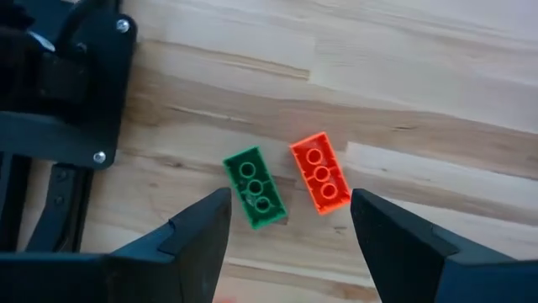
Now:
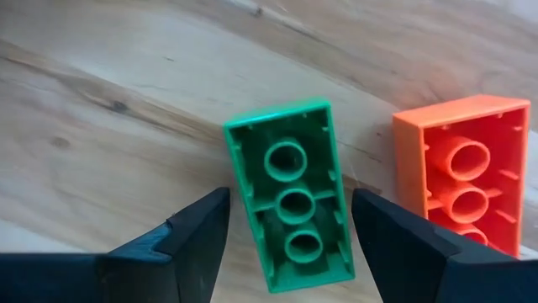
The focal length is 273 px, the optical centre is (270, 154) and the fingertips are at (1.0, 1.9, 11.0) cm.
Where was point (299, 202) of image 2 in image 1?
[256, 186]
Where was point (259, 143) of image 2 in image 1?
[236, 165]
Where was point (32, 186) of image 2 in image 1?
[140, 207]
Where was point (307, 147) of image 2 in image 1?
[254, 164]
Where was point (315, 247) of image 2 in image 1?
[267, 206]
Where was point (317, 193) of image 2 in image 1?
[263, 181]
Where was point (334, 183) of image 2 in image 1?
[266, 175]
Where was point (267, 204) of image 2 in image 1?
[244, 190]
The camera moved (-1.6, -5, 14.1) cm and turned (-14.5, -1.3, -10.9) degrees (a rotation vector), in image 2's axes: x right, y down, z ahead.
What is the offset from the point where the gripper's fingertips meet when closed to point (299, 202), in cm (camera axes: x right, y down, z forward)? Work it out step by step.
Match in image 1: (256, 186)
Lens distortion: small
Without the rotation = (256, 186) rotated by (14.5, 1.3, 10.9) degrees = (263, 114)
Parallax in y = 114 - 202 = -88 px
Pixels from centre = 114 - 154 = -40 px
Depth = (focal length * move down - pixels from centre * move ahead) / parallax = (273 * (-5) - (-40) * 14.1) / (-88) = (-1365 - (-564)) / (-88) = -801 / (-88) = 9.1 cm
Right of the camera = (x - centre x) * depth / focal length = (299 - 270) * 9.1 / 273 = 1.0 cm
Down from the camera = (y - centre y) * depth / focal length = (202 - 154) * 9.1 / 273 = 1.6 cm
From the fingertips = (right, down, depth) - fingertips = (1.0, 1.6, 9.1) - (1.0, 1.9, 11.0) = (0.0, -0.3, -1.9) cm
Would the fingertips close on that exact spot? yes
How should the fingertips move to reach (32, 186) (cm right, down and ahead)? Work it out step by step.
Match in image 1: (140, 207)
Lens distortion: small
Without the rotation = (140, 207) rotated by (14.5, 1.3, 10.9) degrees = (147, 113)
Parallax in x = 147 - 32 = 115 px
Pixels from centre = 147 - 270 = -123 px
Depth = (focal length * move right - pixels from centre * move ahead) / parallax = (273 * (-1.6) - (-123) * 14.1) / 115 = (-436.8 - (-1734.3)) / 115 = 1297.5 / 115 = 11.3 cm
Right of the camera = (x - centre x) * depth / focal length = (32 - 270) * 11.3 / 273 = -9.9 cm
Down from the camera = (y - centre y) * depth / focal length = (186 - 154) * 11.3 / 273 = 1.3 cm
From the fingertips = (right, down, depth) - fingertips = (-9.9, 1.3, 11.3) - (1.0, 1.9, 11.0) = (-10.9, -0.6, 0.3) cm
Would the fingertips close on that exact spot? no
